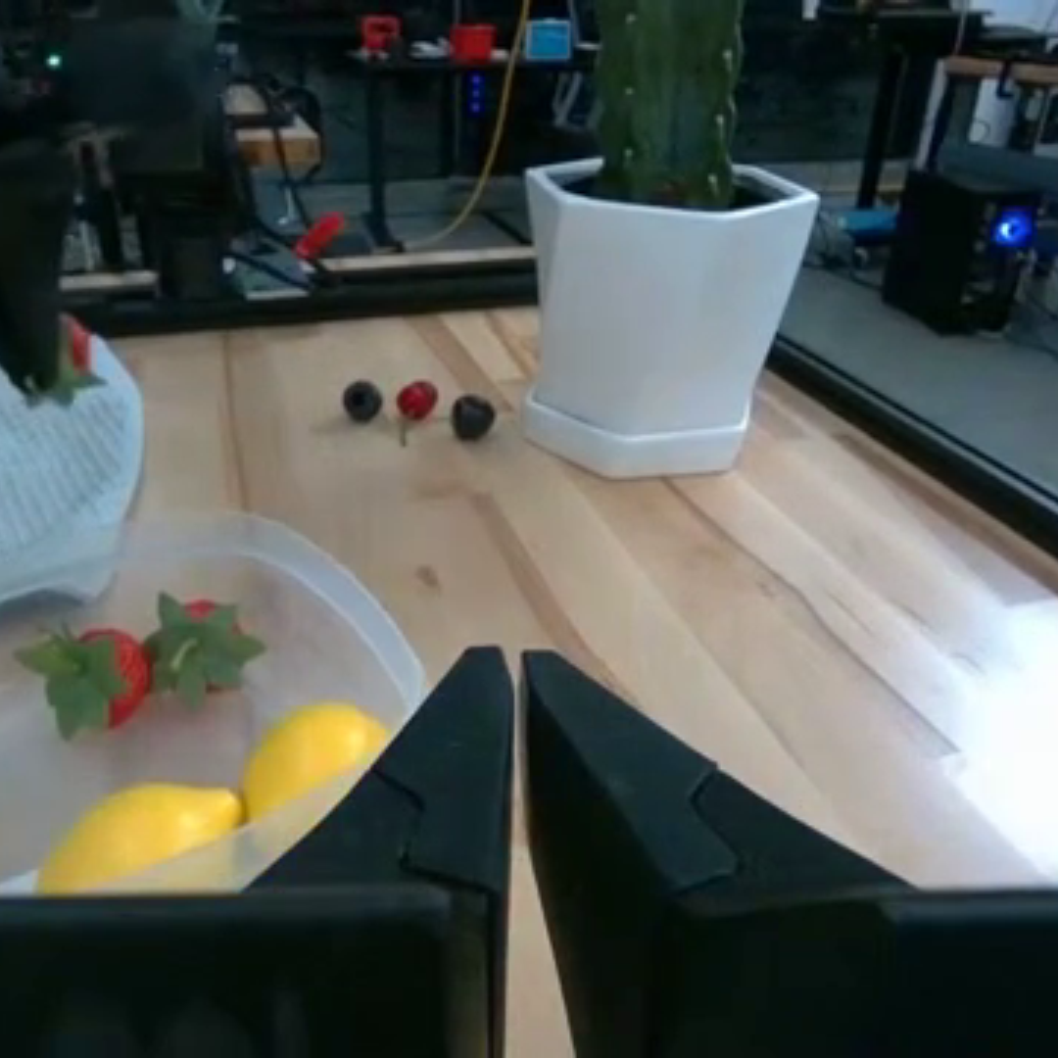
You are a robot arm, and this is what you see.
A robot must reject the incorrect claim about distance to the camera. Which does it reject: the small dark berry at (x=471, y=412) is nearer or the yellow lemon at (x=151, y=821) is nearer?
the small dark berry is nearer
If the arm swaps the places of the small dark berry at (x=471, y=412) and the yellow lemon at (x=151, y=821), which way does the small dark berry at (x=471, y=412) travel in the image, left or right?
left
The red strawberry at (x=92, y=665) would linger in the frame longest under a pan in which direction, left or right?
left
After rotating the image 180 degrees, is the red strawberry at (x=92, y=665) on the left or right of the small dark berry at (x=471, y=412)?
right
